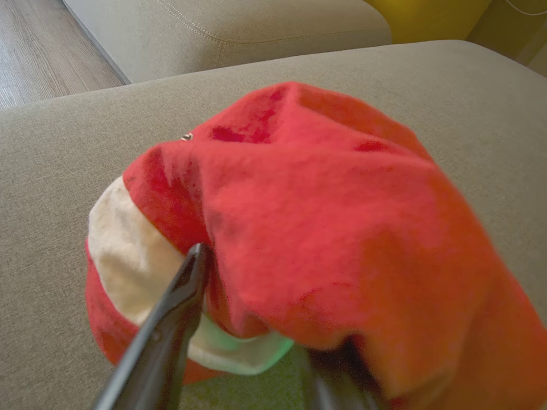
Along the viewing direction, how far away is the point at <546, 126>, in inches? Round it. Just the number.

16

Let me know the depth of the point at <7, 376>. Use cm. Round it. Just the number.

11

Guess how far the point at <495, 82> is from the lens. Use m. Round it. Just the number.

0.46

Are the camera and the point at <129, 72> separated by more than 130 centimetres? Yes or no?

no

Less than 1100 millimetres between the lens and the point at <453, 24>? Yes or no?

yes

